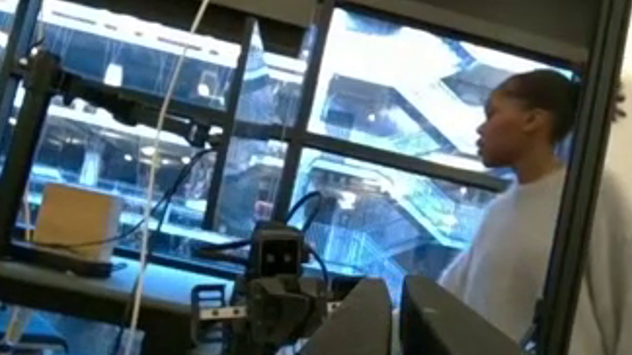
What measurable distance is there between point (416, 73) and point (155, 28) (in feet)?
4.71

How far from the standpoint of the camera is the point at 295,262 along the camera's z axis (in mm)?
660

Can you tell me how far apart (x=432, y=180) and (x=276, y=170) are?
2.819 ft

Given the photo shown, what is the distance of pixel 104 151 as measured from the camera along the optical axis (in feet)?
10.07

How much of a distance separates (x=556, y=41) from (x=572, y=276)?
2.97 meters

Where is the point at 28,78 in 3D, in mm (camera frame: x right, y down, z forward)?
(-534, -182, 1197)

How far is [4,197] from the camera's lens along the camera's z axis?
1.18 m

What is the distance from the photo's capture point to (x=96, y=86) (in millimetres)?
1267

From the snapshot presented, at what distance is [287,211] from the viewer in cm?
343.5

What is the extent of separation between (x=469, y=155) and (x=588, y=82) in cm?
270.9

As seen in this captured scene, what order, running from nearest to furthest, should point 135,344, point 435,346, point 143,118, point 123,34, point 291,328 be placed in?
point 435,346 < point 291,328 < point 135,344 < point 143,118 < point 123,34

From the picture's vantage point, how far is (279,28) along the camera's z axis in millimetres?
3472

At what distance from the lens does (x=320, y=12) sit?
343.6 centimetres

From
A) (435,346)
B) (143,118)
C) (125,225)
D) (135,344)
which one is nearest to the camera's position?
(435,346)

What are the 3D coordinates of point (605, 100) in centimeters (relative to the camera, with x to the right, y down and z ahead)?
(38.2, -10.1, 82.0)

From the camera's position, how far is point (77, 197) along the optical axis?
1378mm

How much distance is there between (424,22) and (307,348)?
11.637ft

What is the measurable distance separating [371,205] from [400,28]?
39.10 inches

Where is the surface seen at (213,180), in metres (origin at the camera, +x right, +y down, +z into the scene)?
(-0.179, 0.006, 1.123)

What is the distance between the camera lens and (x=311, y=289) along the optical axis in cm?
61.3

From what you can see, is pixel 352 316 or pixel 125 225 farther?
pixel 125 225

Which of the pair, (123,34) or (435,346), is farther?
(123,34)

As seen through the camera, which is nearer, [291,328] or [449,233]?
[291,328]
